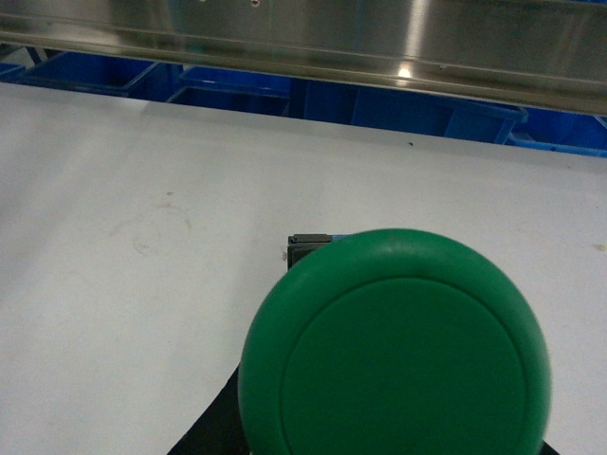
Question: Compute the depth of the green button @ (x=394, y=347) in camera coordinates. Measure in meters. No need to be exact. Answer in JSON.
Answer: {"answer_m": 0.07}

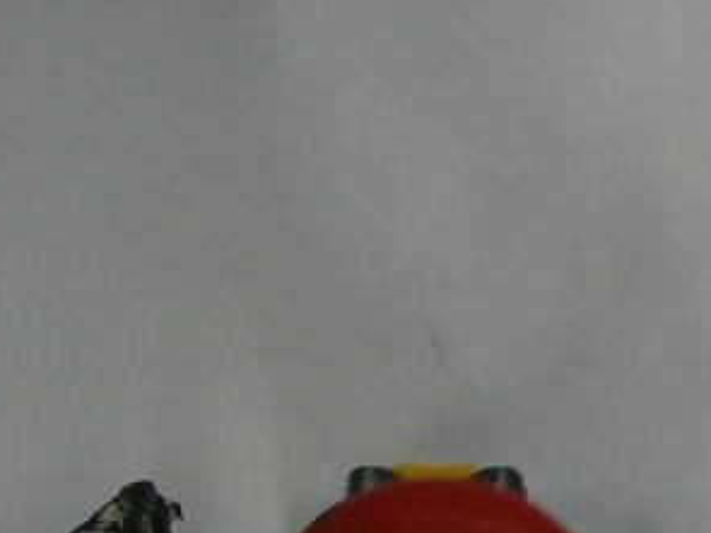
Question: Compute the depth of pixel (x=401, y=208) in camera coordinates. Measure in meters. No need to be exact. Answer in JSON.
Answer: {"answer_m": 0.18}

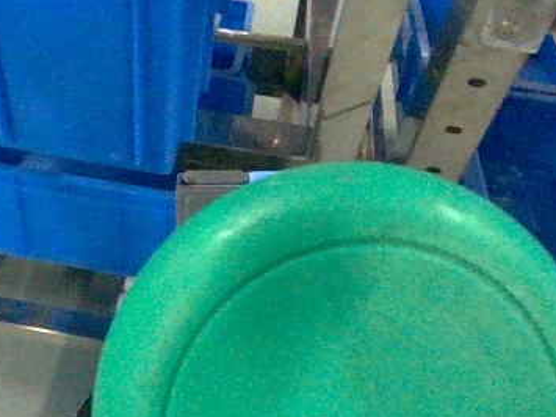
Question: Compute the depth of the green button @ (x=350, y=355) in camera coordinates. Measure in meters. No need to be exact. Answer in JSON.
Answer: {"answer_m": 0.08}

